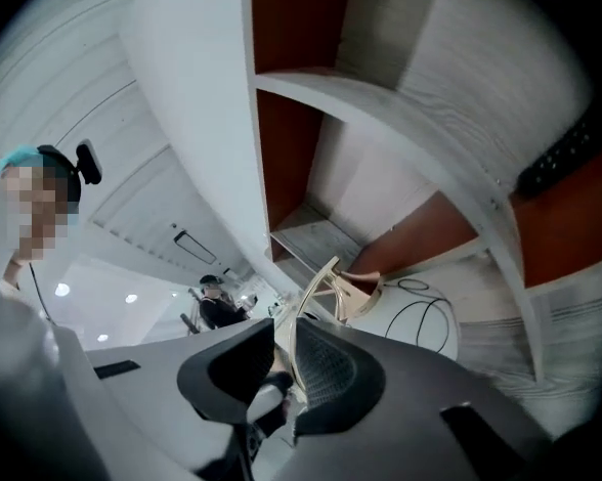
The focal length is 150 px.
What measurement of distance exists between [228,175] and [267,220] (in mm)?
547

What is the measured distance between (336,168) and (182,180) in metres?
2.159

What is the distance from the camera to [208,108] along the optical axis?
0.366 meters

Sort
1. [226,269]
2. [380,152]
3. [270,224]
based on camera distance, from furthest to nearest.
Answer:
[226,269] > [270,224] > [380,152]

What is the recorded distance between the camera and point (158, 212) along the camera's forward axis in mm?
1548

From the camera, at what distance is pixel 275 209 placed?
319mm

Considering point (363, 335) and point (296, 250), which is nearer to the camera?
point (363, 335)

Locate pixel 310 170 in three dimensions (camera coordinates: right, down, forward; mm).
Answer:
(22, -154, 322)

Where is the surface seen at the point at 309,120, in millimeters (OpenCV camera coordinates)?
(15, -176, 192)

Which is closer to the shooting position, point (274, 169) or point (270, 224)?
point (274, 169)

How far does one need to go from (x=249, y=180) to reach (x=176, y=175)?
1677 mm

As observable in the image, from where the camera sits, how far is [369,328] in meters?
0.573

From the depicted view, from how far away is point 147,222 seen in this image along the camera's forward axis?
148.5 cm

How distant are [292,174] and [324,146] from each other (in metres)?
0.077

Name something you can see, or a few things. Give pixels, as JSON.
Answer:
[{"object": "shade", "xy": [402, 310]}]

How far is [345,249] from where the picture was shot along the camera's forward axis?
0.385m

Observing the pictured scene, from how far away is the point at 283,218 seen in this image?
1.268 ft

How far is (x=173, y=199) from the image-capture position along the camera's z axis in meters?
1.644
